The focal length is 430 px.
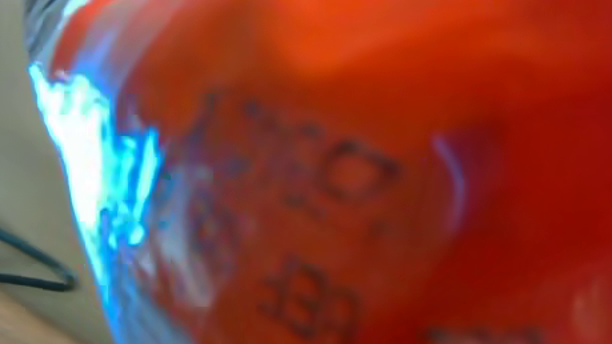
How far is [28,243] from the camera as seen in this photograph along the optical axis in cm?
26.8

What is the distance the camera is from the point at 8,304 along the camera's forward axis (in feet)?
0.862

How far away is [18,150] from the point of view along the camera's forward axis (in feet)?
0.786

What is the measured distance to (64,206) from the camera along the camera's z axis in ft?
0.868

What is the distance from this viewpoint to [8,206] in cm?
25.3

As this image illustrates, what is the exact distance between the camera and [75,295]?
0.292 m

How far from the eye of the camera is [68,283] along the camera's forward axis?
0.943ft
